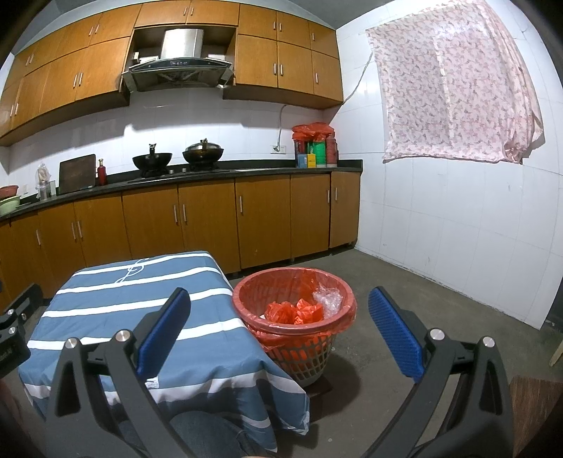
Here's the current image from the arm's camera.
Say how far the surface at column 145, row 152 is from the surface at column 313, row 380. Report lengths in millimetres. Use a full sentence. The Euclidean distance from the surface at column 145, row 152 to the surface at column 313, row 380 measures 1900 millimetres.
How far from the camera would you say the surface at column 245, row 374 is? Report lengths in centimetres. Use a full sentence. Along the camera's viewing axis, the surface at column 245, row 374 is 27.4 centimetres out.
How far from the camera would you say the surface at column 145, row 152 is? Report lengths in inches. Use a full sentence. The surface at column 145, row 152 sits 58.0 inches from the camera.
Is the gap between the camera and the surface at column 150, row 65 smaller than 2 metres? Yes
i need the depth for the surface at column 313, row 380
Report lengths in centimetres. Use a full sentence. From where the picture was taken, the surface at column 313, row 380 is about 47.8 centimetres away.
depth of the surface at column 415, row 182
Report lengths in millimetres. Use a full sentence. Looking through the camera, the surface at column 415, row 182 is about 1361 millimetres away.
